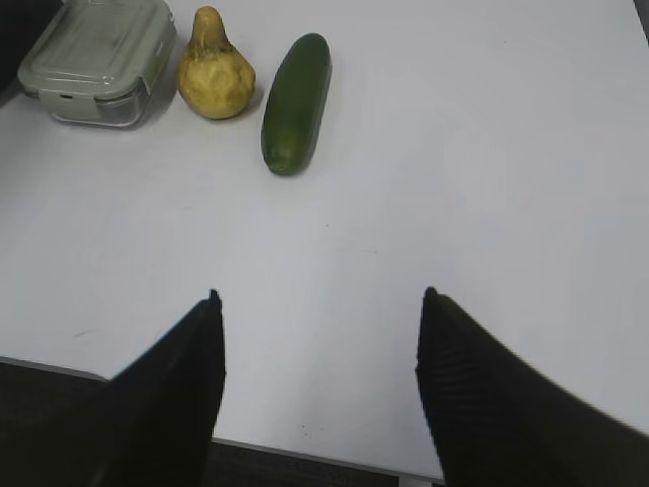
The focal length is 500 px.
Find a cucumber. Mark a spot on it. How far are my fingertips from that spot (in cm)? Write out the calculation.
Where the fingertips would meet: at (322, 329), depth ≈ 12.1 cm
Cucumber: at (296, 99), depth ≈ 42.6 cm
Forward = object depth − fingertip depth = 42.6 − 12.1 = 30.5 cm
Right of the fingertips ≈ -2.5 cm
Down from the fingertips ≈ -13.3 cm
Total distance = √(forward² + right² + down²) = √(30.5² + (-2.5)² + (-13.3)²) = 33.4 cm
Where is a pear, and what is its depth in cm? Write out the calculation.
Location: (215, 71)
Opposite edges: (178, 86), (237, 49)
Size in the image = √((237 − 178)² + (86 − 49)²) = 70 px
Physical size ≈ 6.0 cm
Distance = focal length × physical size / size in the image = 500 × 6.0 / 70 = 42.9 cm
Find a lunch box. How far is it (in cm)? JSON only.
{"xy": [99, 59], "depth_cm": 41.1}
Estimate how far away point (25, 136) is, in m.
0.440
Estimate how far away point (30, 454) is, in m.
0.061
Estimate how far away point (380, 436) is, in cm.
30.6
